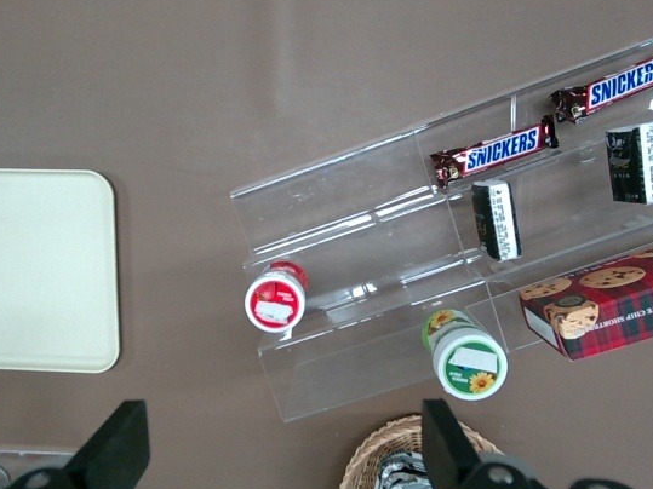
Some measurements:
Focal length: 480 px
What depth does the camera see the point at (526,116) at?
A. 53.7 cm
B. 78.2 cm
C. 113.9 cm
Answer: A
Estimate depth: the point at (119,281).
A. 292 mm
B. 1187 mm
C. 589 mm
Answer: C
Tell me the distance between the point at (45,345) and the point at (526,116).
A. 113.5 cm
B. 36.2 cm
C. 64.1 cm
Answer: C
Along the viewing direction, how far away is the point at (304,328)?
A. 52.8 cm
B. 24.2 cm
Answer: A
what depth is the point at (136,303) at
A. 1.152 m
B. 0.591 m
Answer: B
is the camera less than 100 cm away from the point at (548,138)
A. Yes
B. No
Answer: A
